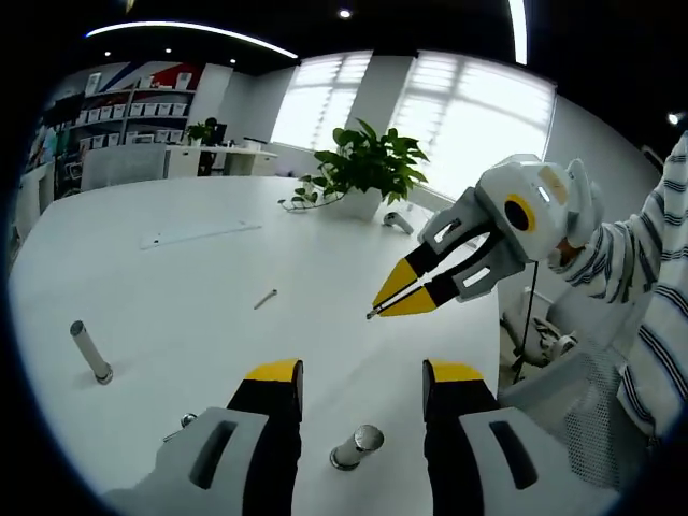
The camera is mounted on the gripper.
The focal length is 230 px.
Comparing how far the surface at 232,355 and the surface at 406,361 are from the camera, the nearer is the surface at 232,355.
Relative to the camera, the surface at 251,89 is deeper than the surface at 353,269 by 116 inches.
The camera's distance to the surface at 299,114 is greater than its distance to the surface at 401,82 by 38 inches.
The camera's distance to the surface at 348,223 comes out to 29 inches.
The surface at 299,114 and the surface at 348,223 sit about 131 inches from each other.
